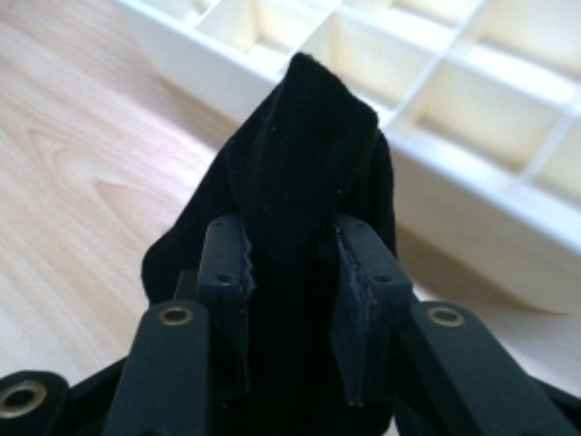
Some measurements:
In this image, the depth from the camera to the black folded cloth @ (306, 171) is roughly 9.2 centimeters.
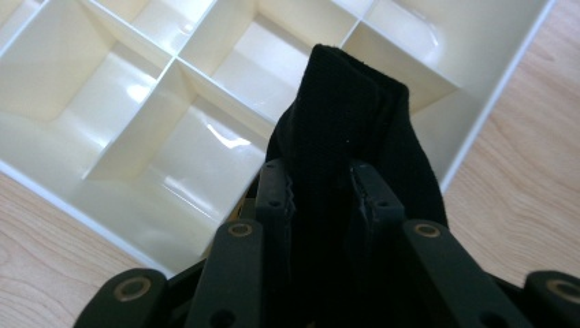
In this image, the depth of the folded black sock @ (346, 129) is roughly 9.2 centimeters.
